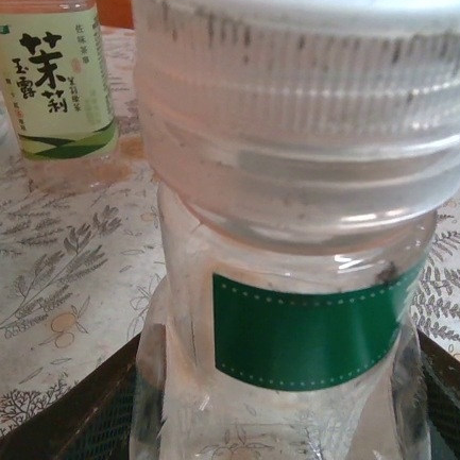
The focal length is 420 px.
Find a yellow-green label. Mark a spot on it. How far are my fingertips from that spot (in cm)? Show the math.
Where the fingertips would meet: at (280, 346), depth: about 9.6 cm
Yellow-green label: at (49, 55), depth: about 22.9 cm
Forward = object depth - fingertip depth = 22.9 - 9.6 = 13.3 cm
Right of the fingertips: about -12.6 cm
Down from the fingertips: about -11.6 cm
Straight-line distance = sqrt(forward^2 + right^2 + down^2) = sqrt(13.3^2 + (-12.6)^2 + (-11.6)^2) = 21.7 cm
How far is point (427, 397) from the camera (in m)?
0.072
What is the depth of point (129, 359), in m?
0.074
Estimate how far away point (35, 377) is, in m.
0.174
